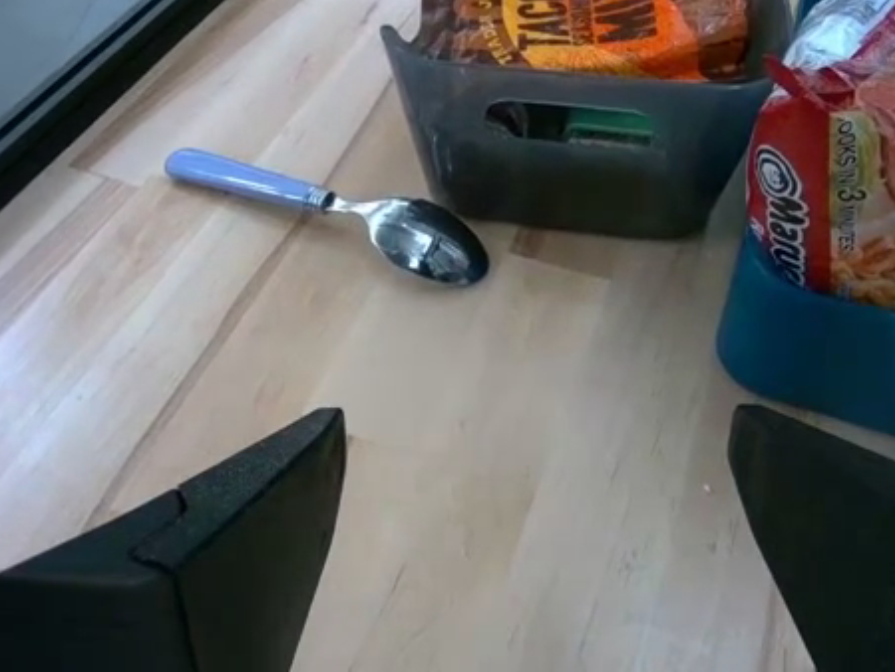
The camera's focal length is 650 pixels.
Q: A hand sweeping in sideways from the left side of the frame would come level with which one first, the orange packet at (x=605, y=4) or the blue-handled spoon at (x=337, y=207)?
A. the orange packet B. the blue-handled spoon
A: B
Q: Facing the camera, which way do I nudge the orange packet at (x=605, y=4) so it gets nearer the blue-handled spoon at (x=337, y=207), my right or left?
A. right B. left
A: A
Q: If each object's y is its pixel distance from the top edge of the image, which is farther from zero, the blue-handled spoon at (x=337, y=207) or the orange packet at (x=605, y=4)?
A. the orange packet B. the blue-handled spoon
A: B
